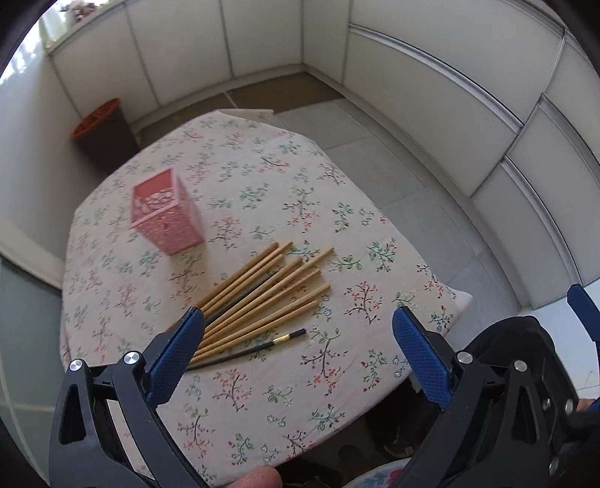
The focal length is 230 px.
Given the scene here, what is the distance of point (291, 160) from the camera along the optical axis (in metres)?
0.40

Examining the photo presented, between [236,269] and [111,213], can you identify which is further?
[111,213]

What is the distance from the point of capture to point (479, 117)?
402 millimetres

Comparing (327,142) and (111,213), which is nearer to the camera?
(111,213)

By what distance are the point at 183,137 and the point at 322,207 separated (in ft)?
1.15

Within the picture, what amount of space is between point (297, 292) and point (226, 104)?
3.503 feet

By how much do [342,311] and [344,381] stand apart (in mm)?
90

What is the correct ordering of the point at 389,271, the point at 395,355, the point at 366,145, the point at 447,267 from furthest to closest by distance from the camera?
the point at 366,145 → the point at 447,267 → the point at 389,271 → the point at 395,355

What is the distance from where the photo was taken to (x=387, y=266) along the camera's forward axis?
30.5 centimetres

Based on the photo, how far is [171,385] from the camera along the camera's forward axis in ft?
0.23

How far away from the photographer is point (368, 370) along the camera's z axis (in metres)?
0.25

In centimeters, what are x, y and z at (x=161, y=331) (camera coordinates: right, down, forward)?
(-19.5, 12.0, 26.5)

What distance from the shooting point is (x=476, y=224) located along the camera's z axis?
61.1 centimetres

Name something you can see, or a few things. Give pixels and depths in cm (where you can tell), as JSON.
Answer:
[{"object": "counter", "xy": [338, 394], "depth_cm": 23.4}, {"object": "pink perforated holder", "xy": [165, 214], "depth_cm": 24.2}, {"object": "gold band", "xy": [282, 339]}, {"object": "chopsticks", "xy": [263, 297], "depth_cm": 28.5}]

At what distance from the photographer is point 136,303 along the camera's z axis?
28.1cm

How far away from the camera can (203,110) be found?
93.4 cm

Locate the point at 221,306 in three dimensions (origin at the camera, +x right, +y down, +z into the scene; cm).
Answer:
(-10.2, 8.0, 28.3)

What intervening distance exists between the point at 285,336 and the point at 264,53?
125.9 centimetres
